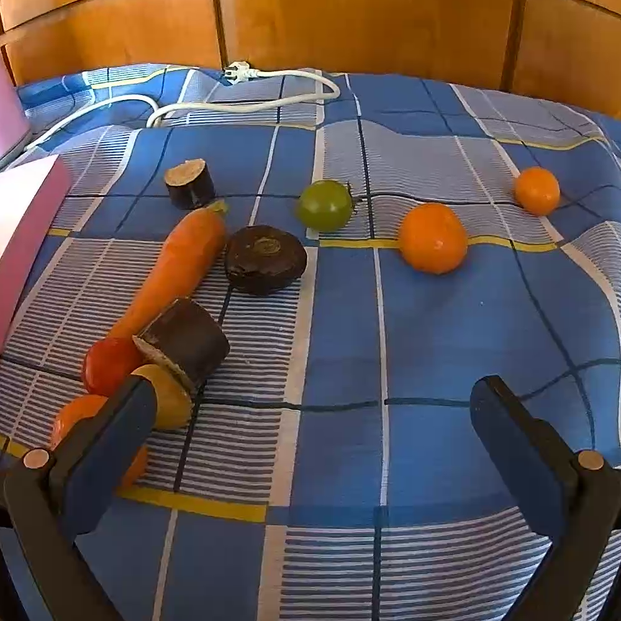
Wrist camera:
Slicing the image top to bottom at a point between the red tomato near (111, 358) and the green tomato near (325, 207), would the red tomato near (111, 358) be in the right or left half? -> left
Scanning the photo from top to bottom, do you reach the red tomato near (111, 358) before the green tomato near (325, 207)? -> no
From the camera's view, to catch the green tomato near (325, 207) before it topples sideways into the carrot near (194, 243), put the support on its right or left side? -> left
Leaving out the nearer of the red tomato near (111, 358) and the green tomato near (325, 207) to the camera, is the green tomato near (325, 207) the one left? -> yes
